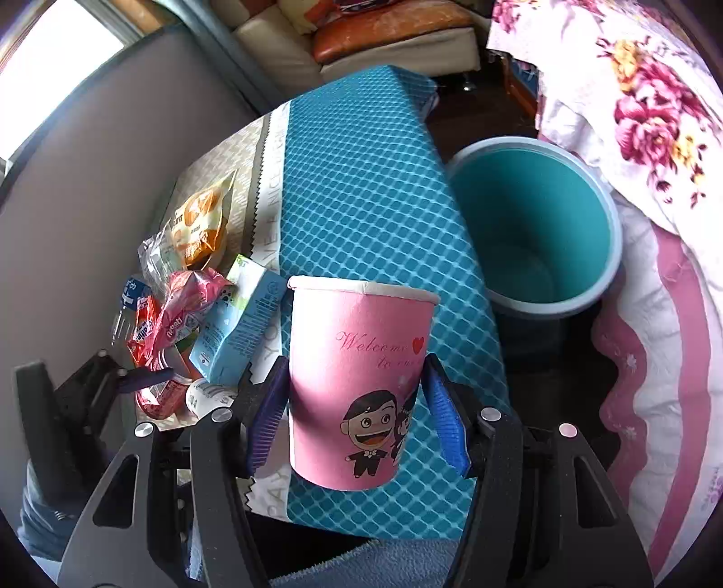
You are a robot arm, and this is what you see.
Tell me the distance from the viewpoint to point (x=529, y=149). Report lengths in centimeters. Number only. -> 27.7
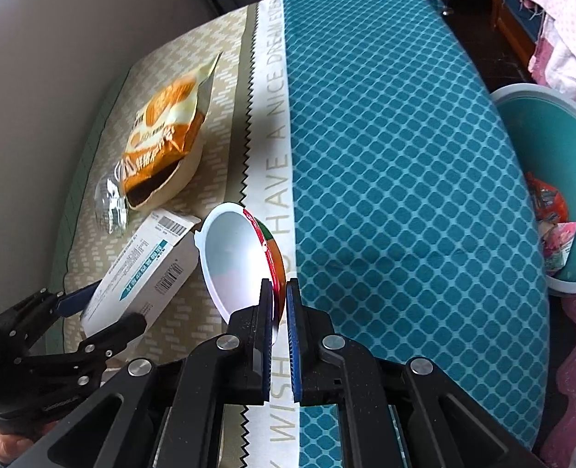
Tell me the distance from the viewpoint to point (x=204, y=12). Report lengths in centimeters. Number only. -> 82.7
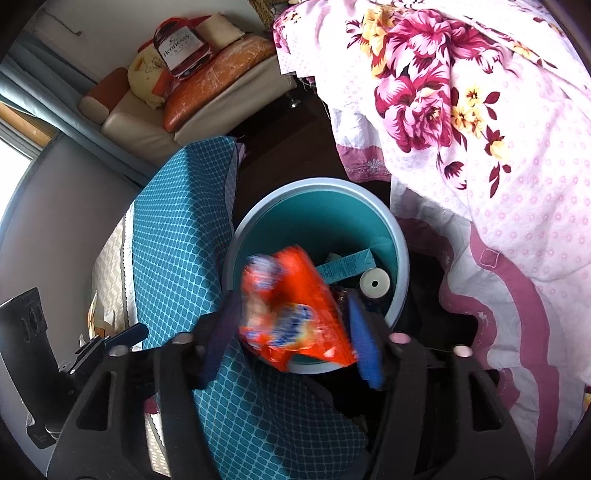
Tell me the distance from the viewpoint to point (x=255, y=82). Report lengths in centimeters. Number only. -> 84.4
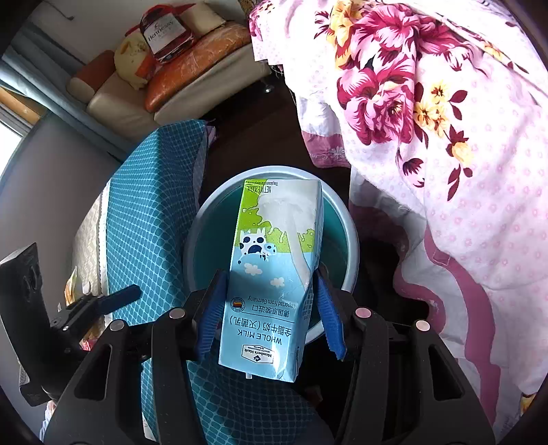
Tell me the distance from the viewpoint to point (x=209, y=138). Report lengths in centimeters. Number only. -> 47.8
